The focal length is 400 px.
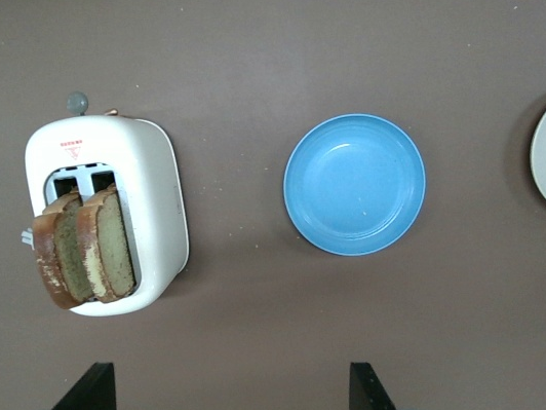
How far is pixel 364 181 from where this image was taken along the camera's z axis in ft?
1.90

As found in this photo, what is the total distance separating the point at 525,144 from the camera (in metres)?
0.58

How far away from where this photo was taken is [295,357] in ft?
2.03

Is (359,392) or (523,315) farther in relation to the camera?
(523,315)

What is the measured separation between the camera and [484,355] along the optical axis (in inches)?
24.56

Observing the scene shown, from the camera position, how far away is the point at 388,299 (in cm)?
60.9

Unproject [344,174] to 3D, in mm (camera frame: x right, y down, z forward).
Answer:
(102, -44, 577)

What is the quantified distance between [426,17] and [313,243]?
345mm

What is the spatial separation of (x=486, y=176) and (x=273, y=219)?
0.32 meters

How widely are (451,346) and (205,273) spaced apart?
39.9 centimetres

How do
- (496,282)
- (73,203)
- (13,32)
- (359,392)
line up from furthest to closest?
(496,282) > (13,32) > (73,203) > (359,392)

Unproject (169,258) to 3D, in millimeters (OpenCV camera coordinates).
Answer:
(-125, 65, 475)

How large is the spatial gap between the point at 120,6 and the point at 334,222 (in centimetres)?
42.3

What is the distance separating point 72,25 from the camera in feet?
1.80

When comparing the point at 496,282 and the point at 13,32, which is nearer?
the point at 13,32

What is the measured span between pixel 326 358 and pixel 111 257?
388mm

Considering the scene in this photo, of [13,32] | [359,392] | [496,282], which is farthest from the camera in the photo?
[496,282]

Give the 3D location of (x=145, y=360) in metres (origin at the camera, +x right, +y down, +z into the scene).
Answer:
(-0.204, 0.247, 0.616)

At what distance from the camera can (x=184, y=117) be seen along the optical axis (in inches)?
22.36

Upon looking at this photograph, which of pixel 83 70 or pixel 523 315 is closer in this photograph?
pixel 83 70

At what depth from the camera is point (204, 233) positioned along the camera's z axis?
0.59 meters

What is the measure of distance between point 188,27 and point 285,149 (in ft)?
0.70

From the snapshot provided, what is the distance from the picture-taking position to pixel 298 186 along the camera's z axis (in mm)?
573
